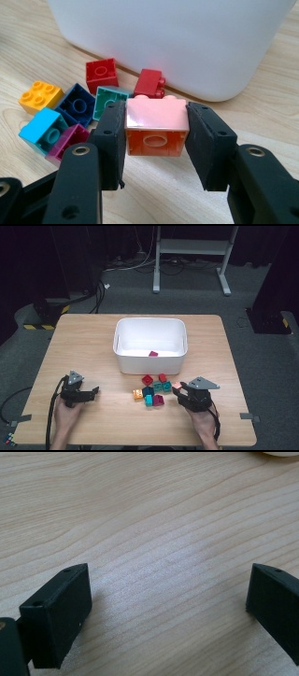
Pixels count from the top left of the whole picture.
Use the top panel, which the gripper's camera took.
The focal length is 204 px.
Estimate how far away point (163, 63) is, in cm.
18.6
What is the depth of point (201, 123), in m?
0.085
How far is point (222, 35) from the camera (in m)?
0.137
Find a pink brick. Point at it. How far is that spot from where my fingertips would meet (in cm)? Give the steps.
Where the fingertips would meet: pixel (155, 123), depth ≈ 11.2 cm
Pink brick: pixel (156, 127), depth ≈ 9.8 cm
Ahead = object depth − fingertip depth = 9.8 − 11.2 = -1.4 cm
Right of the fingertips ≈ -0.1 cm
Down from the fingertips ≈ 0.1 cm
Total distance = √(ahead² + right² + down²) = √((-1.4)² + (-0.1)² + 0.1²) = 1.4 cm
